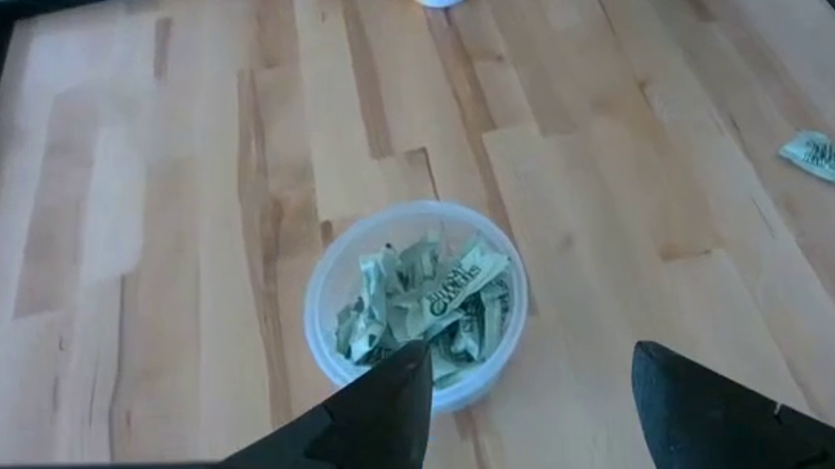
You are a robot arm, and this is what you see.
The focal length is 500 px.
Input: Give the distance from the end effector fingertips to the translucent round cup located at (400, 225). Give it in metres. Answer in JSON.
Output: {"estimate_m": 0.16}
